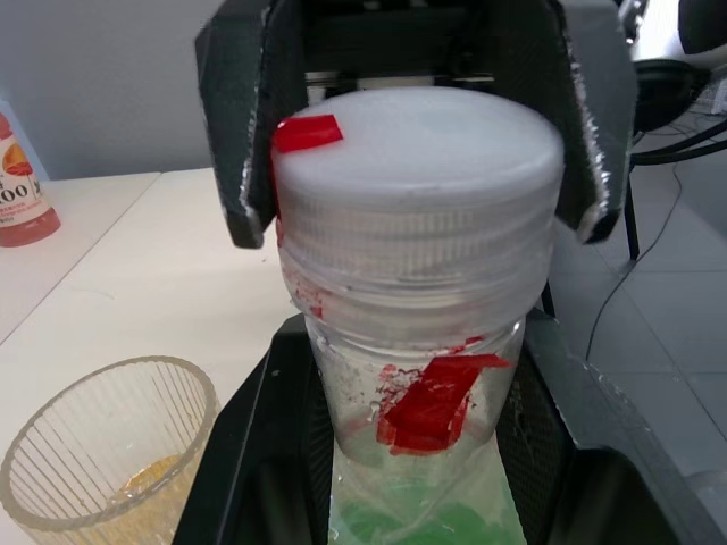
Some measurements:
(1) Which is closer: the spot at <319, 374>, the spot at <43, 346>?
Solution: The spot at <319, 374> is nearer.
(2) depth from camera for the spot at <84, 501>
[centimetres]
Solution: I'd estimate 17.3cm.
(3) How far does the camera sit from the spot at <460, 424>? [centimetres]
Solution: Approximately 6.3cm.
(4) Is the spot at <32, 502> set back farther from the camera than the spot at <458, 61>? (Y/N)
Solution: Y
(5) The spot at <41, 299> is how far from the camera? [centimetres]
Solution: 38.9cm.
